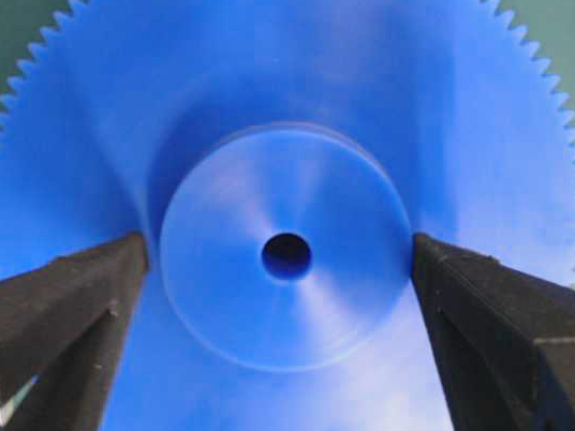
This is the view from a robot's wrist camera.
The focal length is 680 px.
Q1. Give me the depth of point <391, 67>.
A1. about 16.7 cm

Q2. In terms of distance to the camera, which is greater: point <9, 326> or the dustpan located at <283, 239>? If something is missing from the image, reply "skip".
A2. skip

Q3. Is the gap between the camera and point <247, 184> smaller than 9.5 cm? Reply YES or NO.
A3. NO

